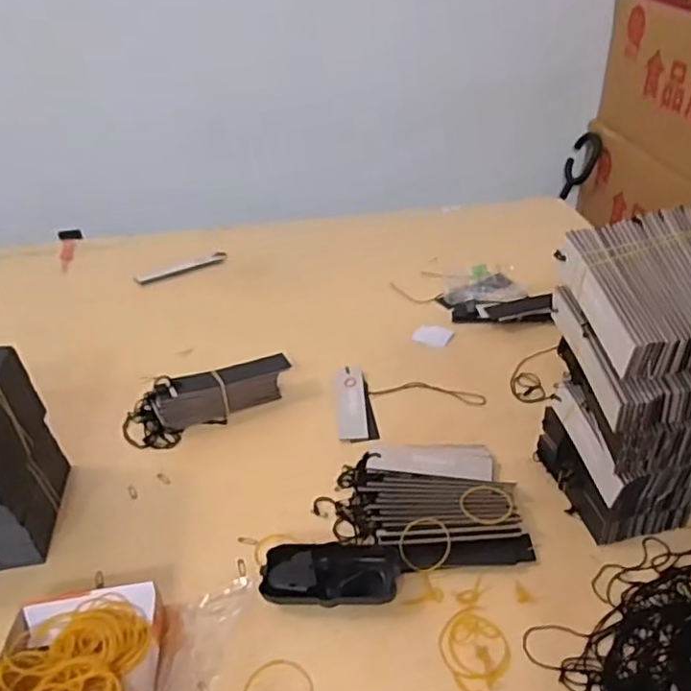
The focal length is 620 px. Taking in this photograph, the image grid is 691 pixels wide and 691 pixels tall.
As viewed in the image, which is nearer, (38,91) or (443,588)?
(443,588)

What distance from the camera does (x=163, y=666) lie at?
1.520 ft

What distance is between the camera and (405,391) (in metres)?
0.736

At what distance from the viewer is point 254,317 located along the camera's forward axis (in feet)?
2.962

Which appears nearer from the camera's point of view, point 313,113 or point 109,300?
point 109,300

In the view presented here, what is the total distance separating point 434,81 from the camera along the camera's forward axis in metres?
1.430

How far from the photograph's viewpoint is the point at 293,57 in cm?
135.4

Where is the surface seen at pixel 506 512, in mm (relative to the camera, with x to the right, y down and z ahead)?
(147, 153, 530)

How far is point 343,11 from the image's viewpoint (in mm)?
1372

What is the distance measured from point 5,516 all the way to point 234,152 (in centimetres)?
94.3

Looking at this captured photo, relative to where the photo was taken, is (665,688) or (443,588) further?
(443,588)

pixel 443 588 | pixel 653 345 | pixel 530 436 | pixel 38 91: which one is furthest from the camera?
pixel 38 91

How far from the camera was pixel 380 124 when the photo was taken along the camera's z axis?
142.9cm

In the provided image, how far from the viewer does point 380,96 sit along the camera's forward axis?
1420 millimetres

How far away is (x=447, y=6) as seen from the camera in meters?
1.411

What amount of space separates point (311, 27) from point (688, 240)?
1099 mm

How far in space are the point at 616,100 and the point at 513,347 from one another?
93.2 centimetres

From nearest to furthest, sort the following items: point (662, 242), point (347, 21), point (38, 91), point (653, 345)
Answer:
point (653, 345) → point (662, 242) → point (38, 91) → point (347, 21)

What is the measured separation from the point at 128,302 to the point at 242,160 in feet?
1.644

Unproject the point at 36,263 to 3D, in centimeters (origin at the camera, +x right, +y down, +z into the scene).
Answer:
(-43.3, -10.2, 104.7)

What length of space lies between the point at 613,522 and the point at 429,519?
0.536 ft

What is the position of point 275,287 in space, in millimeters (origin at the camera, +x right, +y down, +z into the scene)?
(-87, -71, 949)

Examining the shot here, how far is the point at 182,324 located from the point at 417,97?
82.0 cm
